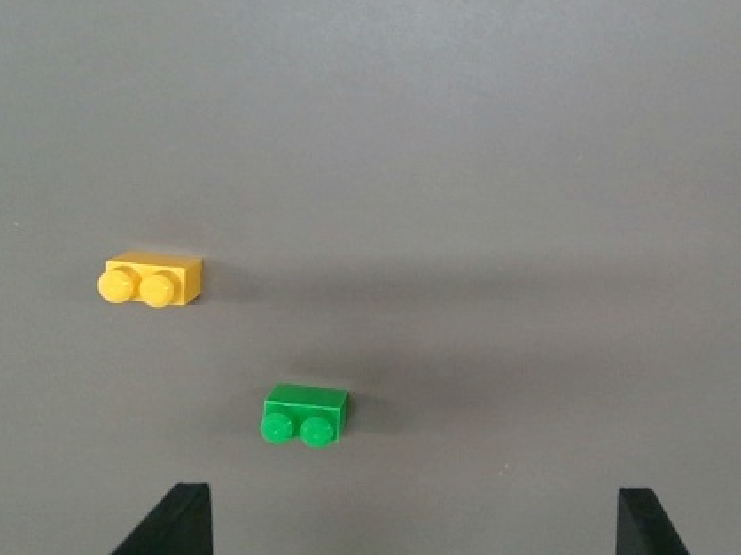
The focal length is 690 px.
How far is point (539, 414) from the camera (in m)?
0.601
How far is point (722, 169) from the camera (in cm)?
56.2
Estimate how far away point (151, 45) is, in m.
0.538
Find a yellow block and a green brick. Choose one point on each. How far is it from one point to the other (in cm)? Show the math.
Yellow block: at (155, 279), depth ≈ 52.8 cm
Green brick: at (307, 412), depth ≈ 56.0 cm
Offset across the image ≈ 15.6 cm
Depth offset = 56.0 − 52.8 = 3.2 cm
Straight-line distance = √(offset across the image² + depth offset²) = √(15.6² + 3.2²) = 15.9 cm
